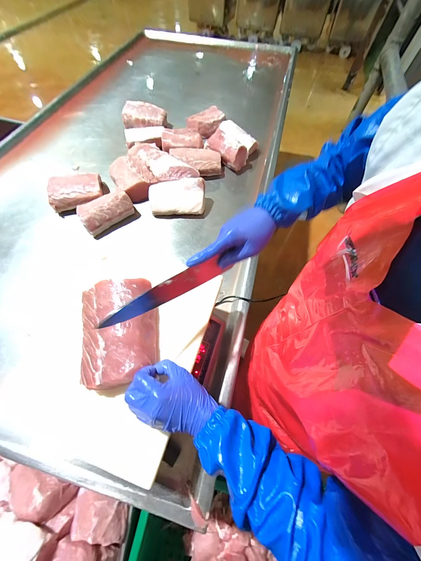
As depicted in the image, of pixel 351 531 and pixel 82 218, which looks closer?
pixel 351 531

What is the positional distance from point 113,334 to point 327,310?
1.058 feet

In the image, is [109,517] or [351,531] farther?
[109,517]

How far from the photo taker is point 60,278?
0.614 m

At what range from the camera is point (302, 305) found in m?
0.260

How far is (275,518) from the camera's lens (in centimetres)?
24.2

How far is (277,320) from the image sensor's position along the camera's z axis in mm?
333

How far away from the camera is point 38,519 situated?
0.433m

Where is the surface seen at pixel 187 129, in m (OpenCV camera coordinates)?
(-0.093, -0.620, 0.866)

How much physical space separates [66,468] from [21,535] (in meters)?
0.159

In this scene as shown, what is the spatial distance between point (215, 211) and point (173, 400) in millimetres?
607

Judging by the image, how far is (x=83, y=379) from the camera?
343mm

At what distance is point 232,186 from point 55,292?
0.678 metres

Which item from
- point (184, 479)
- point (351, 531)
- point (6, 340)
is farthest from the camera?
point (6, 340)

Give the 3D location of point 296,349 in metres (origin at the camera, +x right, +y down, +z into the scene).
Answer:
(0.101, 0.081, 0.248)

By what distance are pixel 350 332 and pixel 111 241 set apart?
67.9 centimetres

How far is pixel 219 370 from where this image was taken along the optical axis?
515mm

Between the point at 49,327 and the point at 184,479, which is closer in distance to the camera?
the point at 184,479

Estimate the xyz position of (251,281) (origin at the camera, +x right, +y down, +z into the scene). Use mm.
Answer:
(113, 2, 580)

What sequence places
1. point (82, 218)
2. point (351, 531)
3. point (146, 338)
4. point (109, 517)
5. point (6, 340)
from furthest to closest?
1. point (82, 218)
2. point (6, 340)
3. point (109, 517)
4. point (146, 338)
5. point (351, 531)

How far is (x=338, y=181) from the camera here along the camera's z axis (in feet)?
1.141

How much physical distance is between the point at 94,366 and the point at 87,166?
86.7 cm

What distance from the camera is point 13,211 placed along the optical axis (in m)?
0.727
